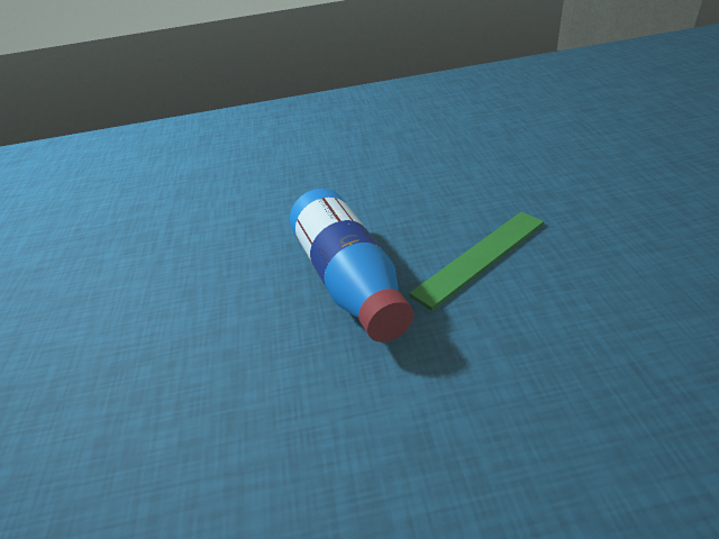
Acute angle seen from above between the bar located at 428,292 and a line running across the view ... 41 degrees
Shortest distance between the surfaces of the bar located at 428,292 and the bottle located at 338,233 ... 1.3 centimeters
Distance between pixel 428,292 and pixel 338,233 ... 7.2 centimeters
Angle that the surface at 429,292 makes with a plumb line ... 90 degrees
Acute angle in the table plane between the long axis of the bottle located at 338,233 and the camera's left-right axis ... 67 degrees
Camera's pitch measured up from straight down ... 50 degrees
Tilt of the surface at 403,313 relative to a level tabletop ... 90 degrees
